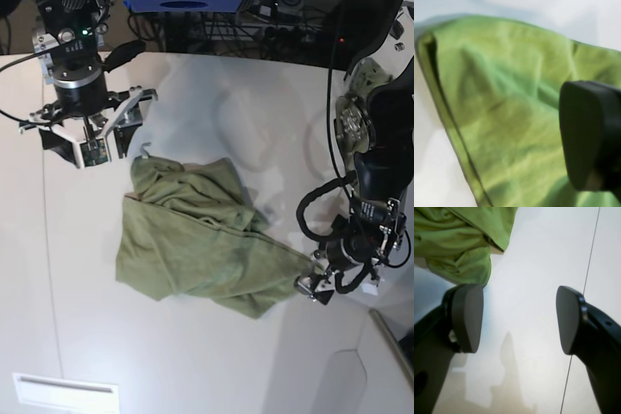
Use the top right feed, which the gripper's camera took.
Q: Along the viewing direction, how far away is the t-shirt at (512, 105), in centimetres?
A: 14.5 centimetres or so.
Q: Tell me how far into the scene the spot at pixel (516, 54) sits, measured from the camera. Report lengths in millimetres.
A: Around 146 millimetres.
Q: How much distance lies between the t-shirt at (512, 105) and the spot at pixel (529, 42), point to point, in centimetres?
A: Around 3.7 centimetres, point to point.
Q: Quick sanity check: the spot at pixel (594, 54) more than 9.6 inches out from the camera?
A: No.
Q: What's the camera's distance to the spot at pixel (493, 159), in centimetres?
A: The camera is 15.4 centimetres from the spot at pixel (493, 159).
